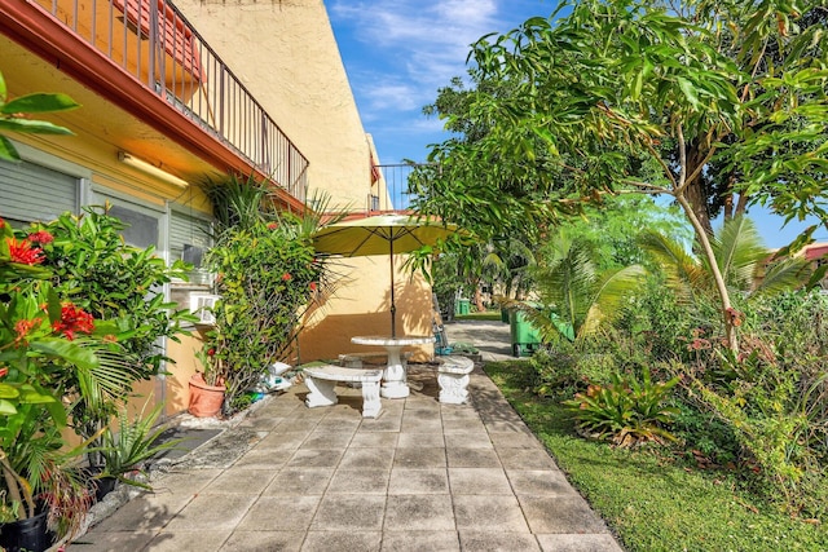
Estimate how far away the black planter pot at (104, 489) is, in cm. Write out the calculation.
Edge pixels: (101, 478), (101, 500)
Real size ≈ 17.8 cm
Size in the image = 500 − 478 = 22 px
Focal length ≈ 450 px
Depth = focal length × real size / size in the image = 450 × 17.8 / 22 = 364.1 cm
